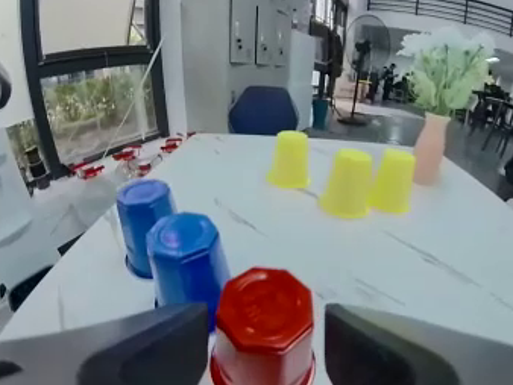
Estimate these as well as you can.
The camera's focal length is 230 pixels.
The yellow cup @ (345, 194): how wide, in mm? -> Around 52 millimetres
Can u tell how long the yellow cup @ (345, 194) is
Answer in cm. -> Around 8.8 centimetres
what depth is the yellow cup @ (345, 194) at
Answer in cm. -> Around 29.0 centimetres
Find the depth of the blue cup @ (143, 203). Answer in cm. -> Around 17.7 centimetres
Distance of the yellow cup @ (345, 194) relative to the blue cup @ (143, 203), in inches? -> Around 9.3 inches
